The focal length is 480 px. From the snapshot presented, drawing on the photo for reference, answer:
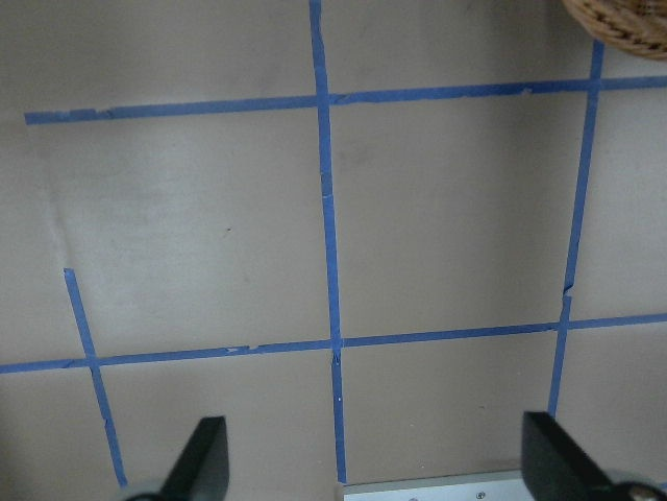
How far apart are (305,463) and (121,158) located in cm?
37.5

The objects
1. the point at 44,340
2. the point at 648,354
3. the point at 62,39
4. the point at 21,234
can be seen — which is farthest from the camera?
the point at 648,354

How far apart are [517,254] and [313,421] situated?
0.904 feet

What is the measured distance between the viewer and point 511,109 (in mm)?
424

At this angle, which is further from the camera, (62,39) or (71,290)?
(71,290)

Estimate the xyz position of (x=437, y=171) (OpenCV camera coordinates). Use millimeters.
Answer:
(92, -71, 439)

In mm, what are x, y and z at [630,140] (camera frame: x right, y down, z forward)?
(268, -100, 441)

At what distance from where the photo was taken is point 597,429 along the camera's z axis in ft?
1.819

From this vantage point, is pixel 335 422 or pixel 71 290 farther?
pixel 335 422

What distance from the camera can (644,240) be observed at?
0.476 m

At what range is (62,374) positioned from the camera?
1.595 feet

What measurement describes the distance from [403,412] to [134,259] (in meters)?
0.320

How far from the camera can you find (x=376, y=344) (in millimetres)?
497

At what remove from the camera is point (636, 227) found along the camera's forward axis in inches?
18.53

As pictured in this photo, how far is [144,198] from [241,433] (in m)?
0.270

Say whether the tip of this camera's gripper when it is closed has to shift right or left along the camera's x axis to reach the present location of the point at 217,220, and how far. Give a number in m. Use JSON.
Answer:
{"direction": "left", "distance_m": 0.120}

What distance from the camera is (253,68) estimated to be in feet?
1.311

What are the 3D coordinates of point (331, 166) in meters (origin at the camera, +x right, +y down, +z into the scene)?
(-0.003, -0.075, 0.431)

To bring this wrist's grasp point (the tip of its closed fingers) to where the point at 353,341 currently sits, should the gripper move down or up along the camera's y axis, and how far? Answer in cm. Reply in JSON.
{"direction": "down", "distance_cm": 3.5}

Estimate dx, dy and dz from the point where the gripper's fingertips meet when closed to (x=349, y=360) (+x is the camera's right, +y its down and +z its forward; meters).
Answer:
(0.003, 0.056, 0.341)

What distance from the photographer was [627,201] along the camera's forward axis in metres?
0.461

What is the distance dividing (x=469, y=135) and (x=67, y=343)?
431mm

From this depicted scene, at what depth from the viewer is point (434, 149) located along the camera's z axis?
432 mm

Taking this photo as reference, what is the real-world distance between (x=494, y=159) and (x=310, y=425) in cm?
33.3

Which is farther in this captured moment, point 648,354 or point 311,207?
point 648,354

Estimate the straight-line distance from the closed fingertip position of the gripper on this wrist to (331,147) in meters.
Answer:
0.304

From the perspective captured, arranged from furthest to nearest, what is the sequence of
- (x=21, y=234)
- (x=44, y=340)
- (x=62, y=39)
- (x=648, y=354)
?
1. (x=648, y=354)
2. (x=44, y=340)
3. (x=21, y=234)
4. (x=62, y=39)
